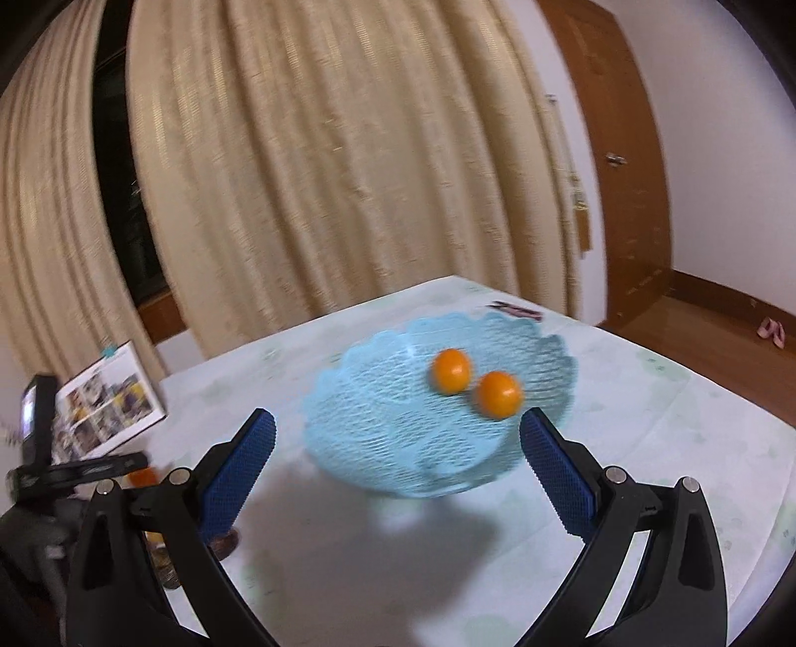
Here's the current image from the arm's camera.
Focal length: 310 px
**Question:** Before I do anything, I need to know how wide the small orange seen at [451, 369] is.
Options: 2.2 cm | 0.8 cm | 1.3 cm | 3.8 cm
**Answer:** 3.8 cm

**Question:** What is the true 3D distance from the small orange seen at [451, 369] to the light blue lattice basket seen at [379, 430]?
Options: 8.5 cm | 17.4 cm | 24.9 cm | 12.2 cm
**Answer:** 8.5 cm

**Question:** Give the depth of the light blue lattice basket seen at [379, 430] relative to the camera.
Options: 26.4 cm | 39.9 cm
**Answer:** 26.4 cm

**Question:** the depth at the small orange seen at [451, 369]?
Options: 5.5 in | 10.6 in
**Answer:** 10.6 in

